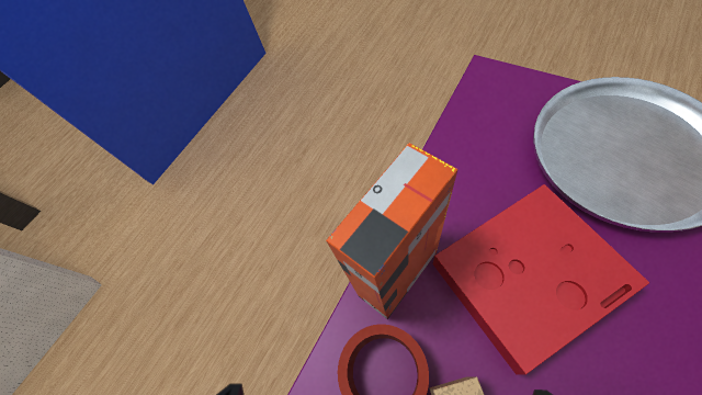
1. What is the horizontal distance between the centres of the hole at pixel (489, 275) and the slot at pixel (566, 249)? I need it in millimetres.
97
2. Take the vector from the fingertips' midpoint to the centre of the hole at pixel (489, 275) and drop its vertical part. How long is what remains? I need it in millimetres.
158
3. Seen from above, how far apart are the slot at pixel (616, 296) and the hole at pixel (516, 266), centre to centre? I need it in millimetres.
103
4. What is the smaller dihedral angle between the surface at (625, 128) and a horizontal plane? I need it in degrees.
0
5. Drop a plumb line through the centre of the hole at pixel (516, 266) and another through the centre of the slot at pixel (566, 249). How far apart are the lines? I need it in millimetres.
63
